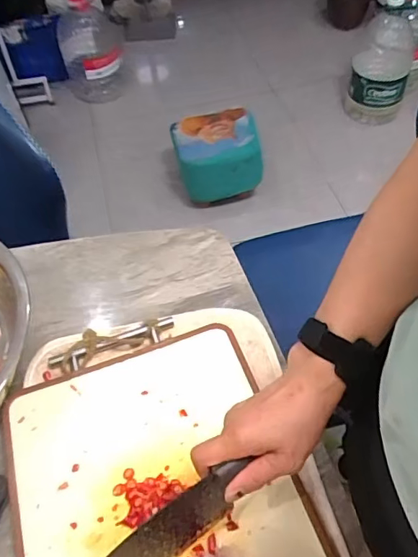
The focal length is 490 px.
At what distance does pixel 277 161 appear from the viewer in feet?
5.75

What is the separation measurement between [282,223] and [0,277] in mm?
1146

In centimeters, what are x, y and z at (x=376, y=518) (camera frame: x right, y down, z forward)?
(14.2, 20.3, 41.8)

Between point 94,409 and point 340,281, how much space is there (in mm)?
297

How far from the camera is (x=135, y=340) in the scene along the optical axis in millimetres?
582

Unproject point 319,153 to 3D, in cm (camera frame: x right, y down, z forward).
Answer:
(40.6, -46.0, 178.5)

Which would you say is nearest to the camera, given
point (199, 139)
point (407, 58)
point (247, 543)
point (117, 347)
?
point (247, 543)

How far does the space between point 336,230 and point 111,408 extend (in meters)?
0.67

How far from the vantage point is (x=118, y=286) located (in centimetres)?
64.3

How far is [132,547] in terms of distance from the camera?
361 mm

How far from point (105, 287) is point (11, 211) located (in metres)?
0.35

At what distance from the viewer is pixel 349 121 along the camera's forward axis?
1809 millimetres

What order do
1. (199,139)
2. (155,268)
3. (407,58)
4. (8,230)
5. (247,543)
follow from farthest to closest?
(407,58) → (199,139) → (8,230) → (155,268) → (247,543)

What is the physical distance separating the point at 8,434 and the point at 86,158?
142.7cm

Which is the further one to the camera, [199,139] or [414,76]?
[414,76]

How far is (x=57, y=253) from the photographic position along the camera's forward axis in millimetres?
677

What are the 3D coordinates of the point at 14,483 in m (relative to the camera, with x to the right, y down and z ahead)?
(-0.190, 0.201, 0.492)

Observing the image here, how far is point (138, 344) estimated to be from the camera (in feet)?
1.91

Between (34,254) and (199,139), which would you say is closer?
(34,254)

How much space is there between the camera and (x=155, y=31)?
2088mm

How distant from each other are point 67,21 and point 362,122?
109.8cm

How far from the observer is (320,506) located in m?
0.46

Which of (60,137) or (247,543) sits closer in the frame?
(247,543)
